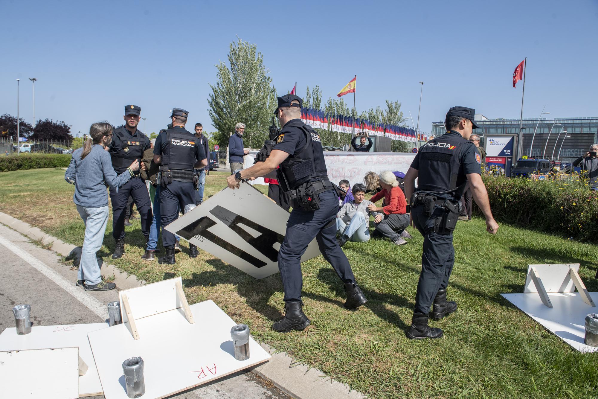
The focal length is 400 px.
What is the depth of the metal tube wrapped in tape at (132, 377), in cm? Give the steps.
Endpoints: (132, 357), (134, 398)
Real size: about 26.3 cm
Size in pixels = sqrt((134 - 132)^2 + (398 - 357)^2) = 41 px
Depth = focal length * real size / size in pixels = 400 * 26.3 / 41 = 256.6 cm
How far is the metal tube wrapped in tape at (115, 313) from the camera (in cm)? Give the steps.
Endpoints: (113, 301), (115, 324)
Real size: about 20.8 cm
Size in pixels = sqrt((115 - 113)^2 + (324 - 301)^2) = 23 px
Depth = focal length * real size / size in pixels = 400 * 20.8 / 23 = 361.7 cm
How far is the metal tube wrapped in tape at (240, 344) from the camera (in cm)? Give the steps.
Endpoints: (238, 324), (244, 360)
Real size: about 27.5 cm
Size in pixels = sqrt((244 - 238)^2 + (360 - 324)^2) = 36 px
Depth = focal length * real size / size in pixels = 400 * 27.5 / 36 = 305.6 cm
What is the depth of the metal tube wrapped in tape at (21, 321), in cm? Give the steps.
Endpoints: (21, 304), (24, 334)
Real size: about 25.3 cm
Size in pixels = sqrt((24 - 21)^2 + (334 - 304)^2) = 30 px
Depth = focal length * real size / size in pixels = 400 * 25.3 / 30 = 337.3 cm
